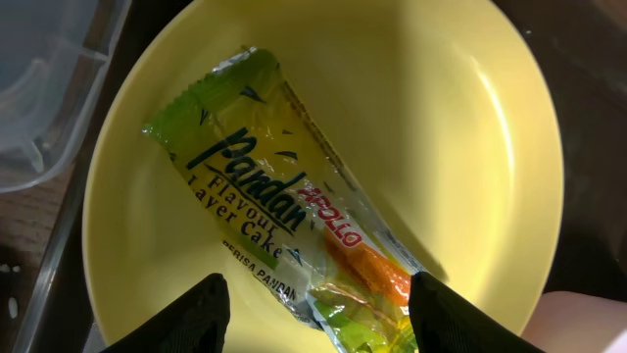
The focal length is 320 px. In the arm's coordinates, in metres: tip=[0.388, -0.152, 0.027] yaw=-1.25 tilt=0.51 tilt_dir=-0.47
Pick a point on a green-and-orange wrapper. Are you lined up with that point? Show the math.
Green-and-orange wrapper: pixel (293, 212)
Spot straight below the gripper: (294, 267)
Gap right in the picture ≈ 0.000 m
Gap up in the picture ≈ 0.019 m
Picture right, in the arm's axes = (cos(yaw), sin(yaw)) = (cos(-1.25), sin(-1.25)) = (0.315, -0.949)
Picture up, in the arm's axes = (-sin(yaw), cos(yaw)) = (0.949, 0.315)
Move = gap right × picture right + gap up × picture up = 0.000 × (0.315, -0.949) + 0.019 × (0.949, 0.315) = (0.018, 0.006) m
New position = tip + move = (0.388, -0.152) + (0.018, 0.006) = (0.406, -0.146) m
Length of the move = √(0.018² + 0.006²) = 0.019 m
Lined up (within 0.02 m)? 0.019 < 0.02, so yes
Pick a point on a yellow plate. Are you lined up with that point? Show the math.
Yellow plate: pixel (470, 147)
Spot straight below the gripper: (294, 267)
Gap right in the picture ≈ 0.087 m
Gap up in the picture ≈ 0.042 m
Picture right, in the arm's axes = (cos(yaw), sin(yaw)) = (cos(-1.25), sin(-1.25)) = (0.315, -0.949)
Picture up, in the arm's axes = (-sin(yaw), cos(yaw)) = (0.949, 0.315)
Move = gap right × picture right + gap up × picture up = 0.087 × (0.315, -0.949) + 0.042 × (0.949, 0.315) = (0.067, -0.069) m
New position = tip + move = (0.388, -0.152) + (0.067, -0.069) = (0.455, -0.221) m
Length of the move = √(0.067² + (-0.069)²) = 0.096 m
Lined up (within 0.02 m)? 0.096 ≥ 0.02, so no
